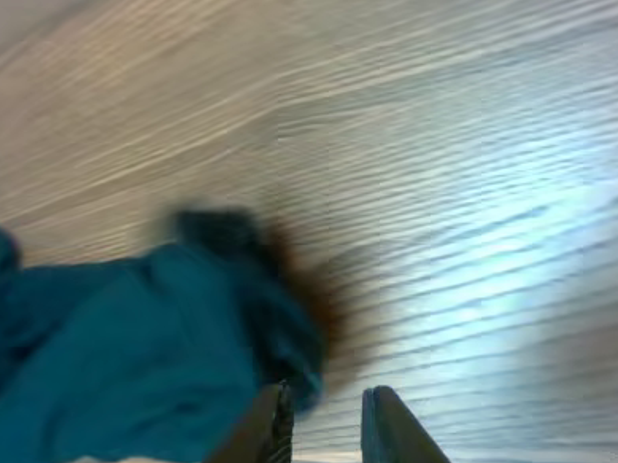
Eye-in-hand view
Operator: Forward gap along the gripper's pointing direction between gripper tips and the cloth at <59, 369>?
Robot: 21.4 cm
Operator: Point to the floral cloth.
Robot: I can't answer that: there isn't a floral cloth in the photo.
